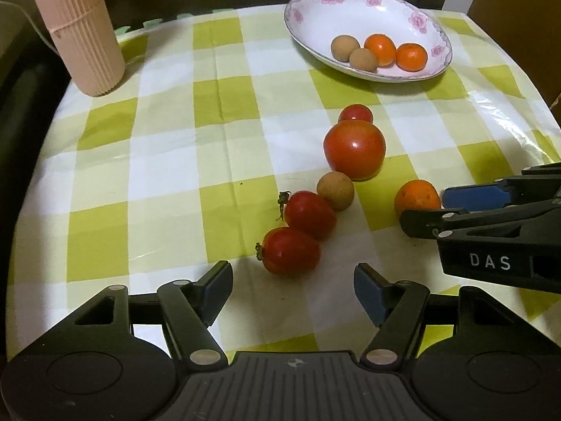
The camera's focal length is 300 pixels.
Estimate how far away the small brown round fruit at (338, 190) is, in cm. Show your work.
True size ≈ 2.7 cm
Endpoints: (323, 175), (351, 203)
Apparent size = √((351 − 323)² + (203 − 175)²) = 40 px
Distance from the camera = focal length × true size ÷ apparent size = 300 × 2.7 ÷ 40 = 20.2 cm
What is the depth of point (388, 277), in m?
0.188
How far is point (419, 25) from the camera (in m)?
0.292
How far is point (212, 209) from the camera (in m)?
0.200
